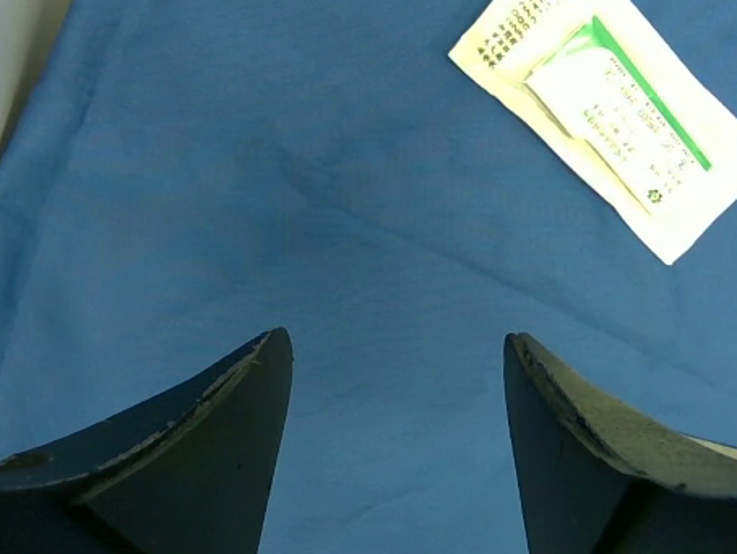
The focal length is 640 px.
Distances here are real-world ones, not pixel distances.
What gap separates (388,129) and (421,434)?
0.133 metres

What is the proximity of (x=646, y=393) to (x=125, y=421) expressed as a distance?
254mm

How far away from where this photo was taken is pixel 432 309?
26.5 cm

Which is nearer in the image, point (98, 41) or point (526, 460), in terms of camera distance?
point (526, 460)

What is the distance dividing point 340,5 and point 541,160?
0.096 m

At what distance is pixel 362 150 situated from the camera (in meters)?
0.243

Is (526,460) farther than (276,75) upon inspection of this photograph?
No

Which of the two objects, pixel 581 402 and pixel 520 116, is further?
pixel 520 116

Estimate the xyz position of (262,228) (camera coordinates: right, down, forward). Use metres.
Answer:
(-0.040, -0.019, 0.250)

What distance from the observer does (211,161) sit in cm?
24.1

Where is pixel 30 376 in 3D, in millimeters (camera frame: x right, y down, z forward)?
(-127, 37, 250)

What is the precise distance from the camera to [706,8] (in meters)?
0.234

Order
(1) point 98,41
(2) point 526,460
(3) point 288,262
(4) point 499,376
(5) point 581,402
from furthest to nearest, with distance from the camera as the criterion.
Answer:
(4) point 499,376
(3) point 288,262
(1) point 98,41
(2) point 526,460
(5) point 581,402

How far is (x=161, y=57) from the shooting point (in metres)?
0.229

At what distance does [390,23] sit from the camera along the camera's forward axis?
230 millimetres

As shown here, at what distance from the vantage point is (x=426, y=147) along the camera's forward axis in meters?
0.244

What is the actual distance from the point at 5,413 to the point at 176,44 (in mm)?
148

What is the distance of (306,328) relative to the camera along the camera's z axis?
0.264 metres

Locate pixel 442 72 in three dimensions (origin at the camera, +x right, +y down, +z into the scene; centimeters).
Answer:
(2.8, -7.6, 23.6)

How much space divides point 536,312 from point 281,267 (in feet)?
0.355

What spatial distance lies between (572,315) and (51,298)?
0.681ft

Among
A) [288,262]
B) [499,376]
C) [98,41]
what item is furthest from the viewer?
[499,376]

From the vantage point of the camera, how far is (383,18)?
0.752 ft
